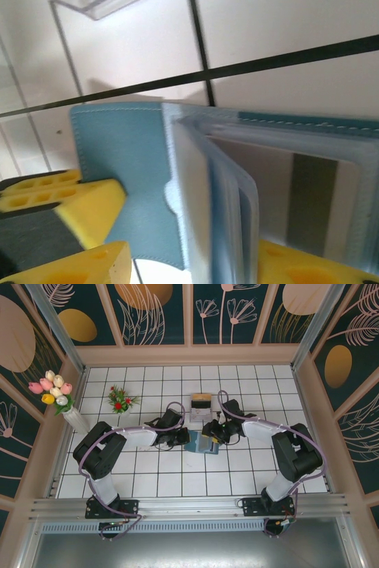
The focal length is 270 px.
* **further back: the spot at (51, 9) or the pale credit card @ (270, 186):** The spot at (51, 9).
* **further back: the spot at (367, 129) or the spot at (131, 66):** The spot at (131, 66).
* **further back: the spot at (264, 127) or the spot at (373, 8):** The spot at (264, 127).
